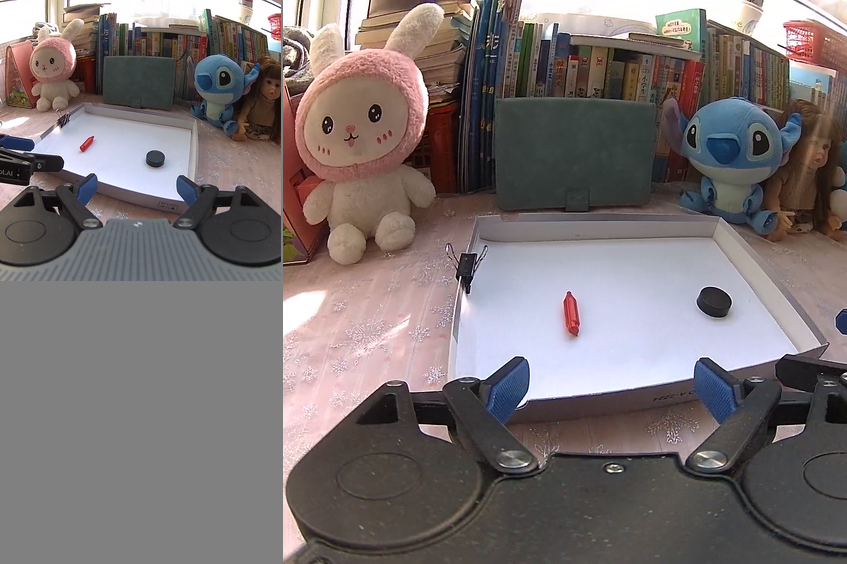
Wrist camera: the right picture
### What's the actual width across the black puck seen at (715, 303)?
3.3 centimeters

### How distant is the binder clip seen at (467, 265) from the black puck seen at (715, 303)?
22.7 centimeters

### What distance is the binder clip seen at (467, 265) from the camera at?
26.6 centimeters

